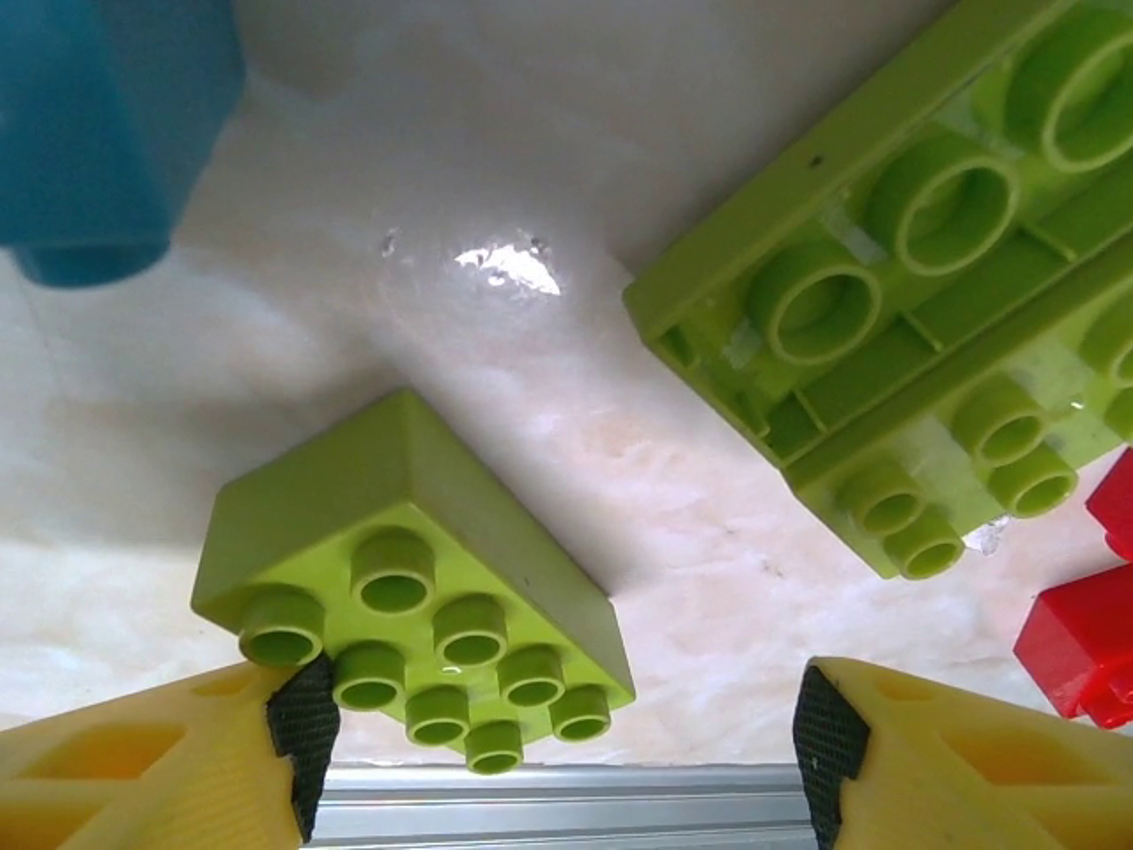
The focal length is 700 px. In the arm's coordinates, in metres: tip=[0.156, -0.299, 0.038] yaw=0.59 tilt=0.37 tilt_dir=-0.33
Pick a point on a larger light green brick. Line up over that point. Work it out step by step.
Larger light green brick: at (903, 301)
Going straight down, the gripper lands at: (551, 644)
Error right in the image ≈ 0.045 m
Error up in the image ≈ 0.044 m
Image right, in the arm's axes = (cos(yaw), sin(yaw)) = (cos(0.59), sin(0.59)) = (0.831, 0.556)
Image up, in the arm's axes = (-sin(yaw), cos(yaw)) = (-0.556, 0.831)
Move = error right * image right + error up * image up = 0.045 * (0.831, 0.556) + 0.044 * (-0.556, 0.831) = (0.013, 0.062) m
Goal = tip + move = (0.156, -0.299) + (0.013, 0.062) = (0.169, -0.237) m
Distance to move = sqrt(0.013^2 + 0.062^2) = 0.063 m
Lined up to begin with (within 0.02 m)? 0.063 >= 0.02, so no
